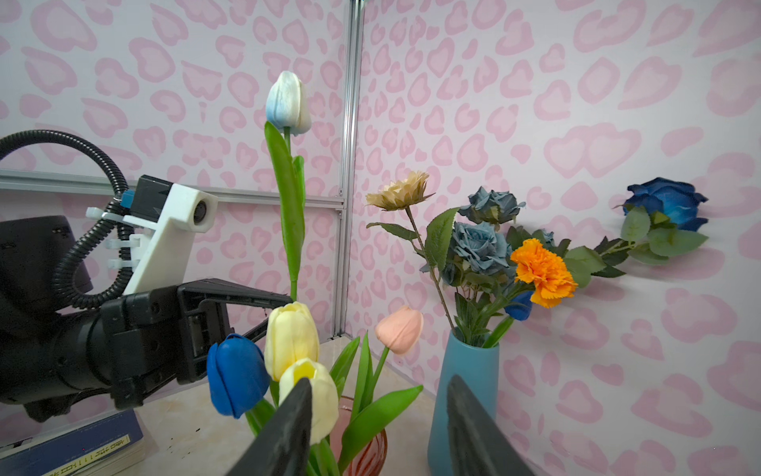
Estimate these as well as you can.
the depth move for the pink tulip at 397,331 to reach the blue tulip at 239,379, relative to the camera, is closer
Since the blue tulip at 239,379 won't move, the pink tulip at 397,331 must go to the left in the image to meet it.
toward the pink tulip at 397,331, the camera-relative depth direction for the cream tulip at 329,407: farther
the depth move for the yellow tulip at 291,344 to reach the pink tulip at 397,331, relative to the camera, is farther
